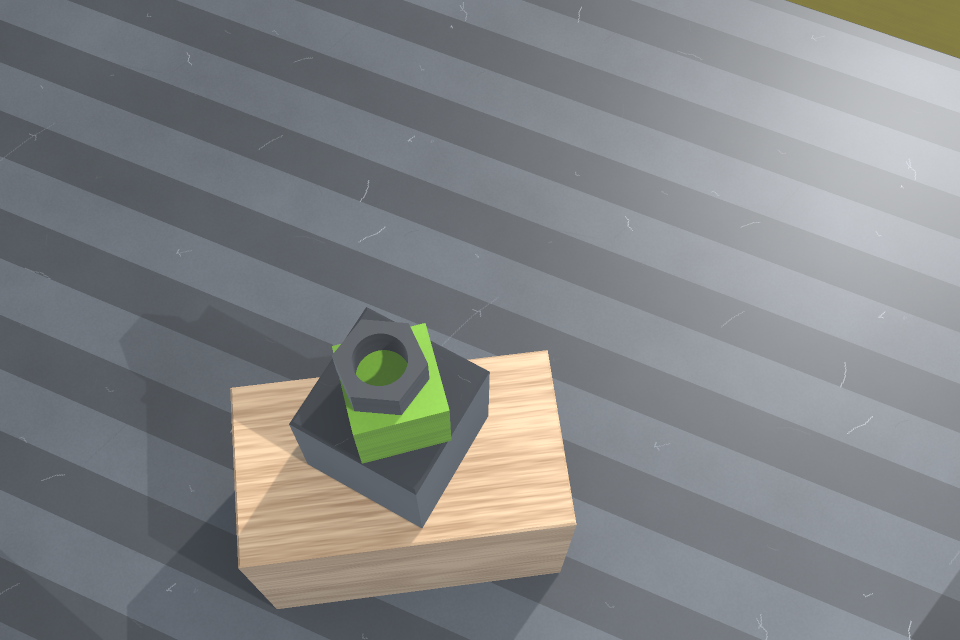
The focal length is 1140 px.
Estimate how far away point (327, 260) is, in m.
0.427
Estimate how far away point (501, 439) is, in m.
0.328
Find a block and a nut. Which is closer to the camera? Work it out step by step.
Block: at (373, 545), depth ≈ 31.6 cm
Nut: at (369, 343), depth ≈ 26.8 cm
Compare the depths: 26.8 < 31.6
Closer: nut
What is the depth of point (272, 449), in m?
0.327
